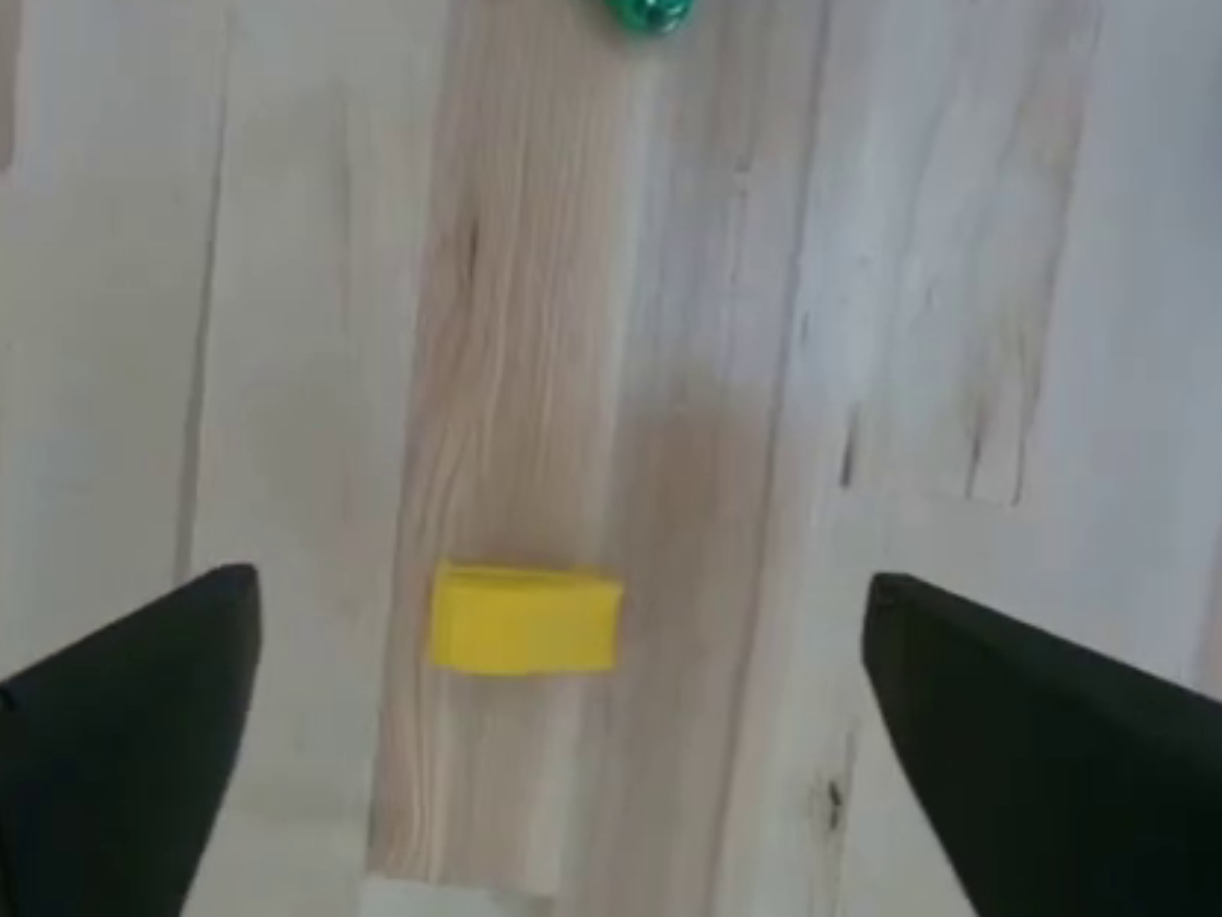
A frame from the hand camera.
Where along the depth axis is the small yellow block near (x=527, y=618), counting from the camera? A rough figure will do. 19 centimeters.
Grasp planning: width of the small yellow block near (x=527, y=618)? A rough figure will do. 2 centimeters.
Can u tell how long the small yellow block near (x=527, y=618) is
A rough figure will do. 4 centimeters.
